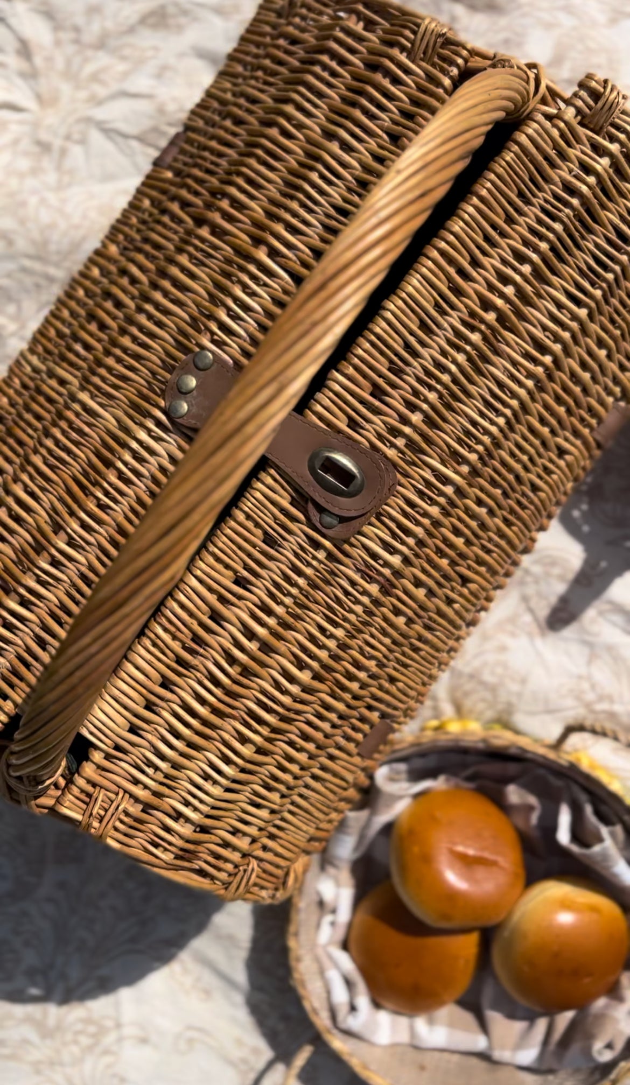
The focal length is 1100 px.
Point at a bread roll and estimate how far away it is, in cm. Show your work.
Location: (456, 859)
Edge pixels: (422, 794), (492, 925)
Size in pixels = sqrt((492 - 422)^2 + (925 - 794)^2) = 149 px
Actual size ≈ 9.1 cm
Depth = focal length * actual size / size in pixels = 1100 * 9.1 / 149 = 67.2 cm
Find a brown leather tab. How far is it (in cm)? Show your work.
Location: (286, 446)
Edge pixels: (175, 370), (379, 507)
Size in pixels = sqrt((379 - 175)^2 + (507 - 370)^2) = 246 px
Actual size ≈ 11.3 cm
Depth = focal length * actual size / size in pixels = 1100 * 11.3 / 246 = 50.5 cm
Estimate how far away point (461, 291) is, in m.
0.508
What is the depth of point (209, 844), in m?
0.559
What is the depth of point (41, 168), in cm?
77.5
